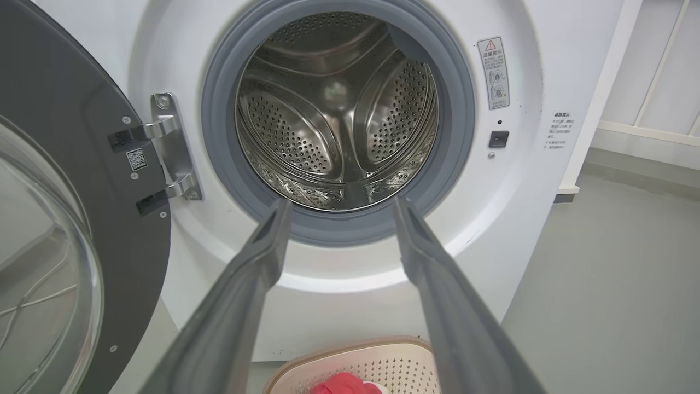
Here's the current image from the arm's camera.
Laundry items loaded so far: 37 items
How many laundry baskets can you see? One
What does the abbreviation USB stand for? Universal Serial Bus
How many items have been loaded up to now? So far, 37 items have been loaded.
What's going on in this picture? A gripper with two grey fingers is pointed at an open, white front-loading washing machine, with a perforated basket holding something red on the floor below.
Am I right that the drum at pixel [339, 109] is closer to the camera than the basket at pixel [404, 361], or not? No.
